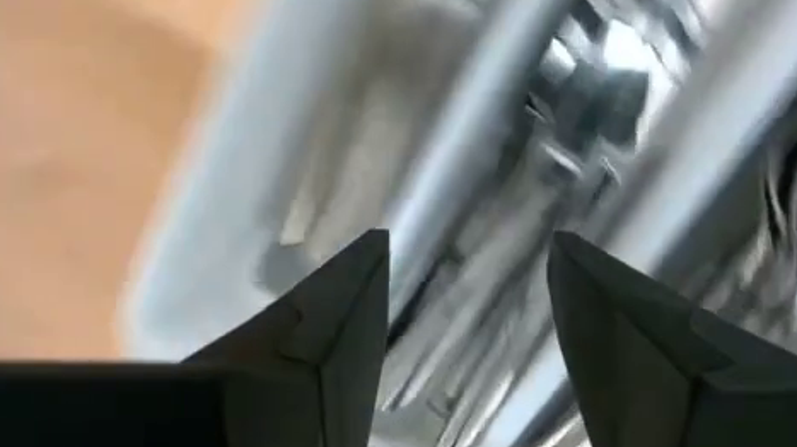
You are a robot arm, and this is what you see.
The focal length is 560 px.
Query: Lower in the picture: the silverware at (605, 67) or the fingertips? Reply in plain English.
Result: The fingertips are lower in the picture.
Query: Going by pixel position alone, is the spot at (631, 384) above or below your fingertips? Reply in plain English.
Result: In the picture, the spot at (631, 384) is below the fingertips.
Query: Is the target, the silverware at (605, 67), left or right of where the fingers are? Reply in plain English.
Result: In this image, the silverware at (605, 67) sits on the gripper's right.
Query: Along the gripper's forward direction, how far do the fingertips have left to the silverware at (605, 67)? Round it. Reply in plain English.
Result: Only counting the approach direction, the silverware at (605, 67) is forward of the fingertip plane by 0.05 m.
